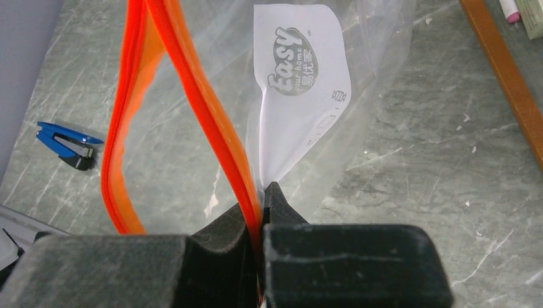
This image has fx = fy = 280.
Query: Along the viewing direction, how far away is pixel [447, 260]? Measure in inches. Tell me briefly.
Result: Relative to the camera, pixel [447, 260] sits at a depth of 12.9 inches.
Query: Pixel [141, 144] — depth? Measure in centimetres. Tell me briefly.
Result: The distance between the lens and pixel [141, 144] is 49.4 centimetres.
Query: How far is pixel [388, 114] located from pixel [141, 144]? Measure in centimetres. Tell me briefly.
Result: Measured point to point, pixel [388, 114] and pixel [141, 144] are 41.3 centimetres apart.
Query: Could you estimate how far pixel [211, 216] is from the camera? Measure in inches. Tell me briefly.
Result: Pixel [211, 216] appears at a camera distance of 16.9 inches.
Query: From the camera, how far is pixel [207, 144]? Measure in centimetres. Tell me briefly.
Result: Relative to the camera, pixel [207, 144] sits at a depth of 45.3 centimetres.
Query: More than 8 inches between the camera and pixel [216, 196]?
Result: Yes.
